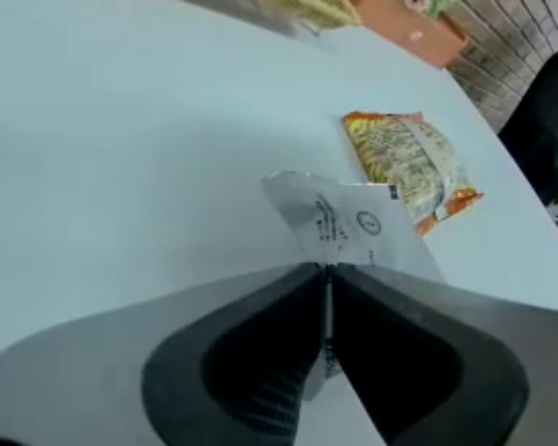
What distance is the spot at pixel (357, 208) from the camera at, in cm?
12.3cm.
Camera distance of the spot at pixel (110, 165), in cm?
It's roughly 12.5cm from the lens.
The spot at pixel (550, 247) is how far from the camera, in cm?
Close to 35.0cm.
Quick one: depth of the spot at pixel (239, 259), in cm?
The spot at pixel (239, 259) sits about 13.9cm away.
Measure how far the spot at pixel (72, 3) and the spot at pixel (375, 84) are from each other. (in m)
About 0.286m.
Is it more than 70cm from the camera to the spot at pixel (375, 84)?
No.
